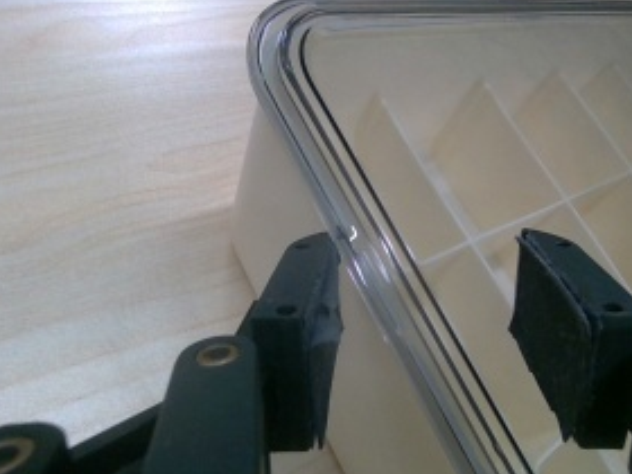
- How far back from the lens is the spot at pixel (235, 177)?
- about 19.8 centimetres
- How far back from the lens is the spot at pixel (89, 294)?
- about 16.1 centimetres
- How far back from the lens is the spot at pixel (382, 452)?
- about 11.0 centimetres
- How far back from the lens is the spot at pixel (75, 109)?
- about 19.0 centimetres
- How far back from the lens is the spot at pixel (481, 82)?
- about 19.8 centimetres
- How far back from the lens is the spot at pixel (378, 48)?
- about 14.9 centimetres
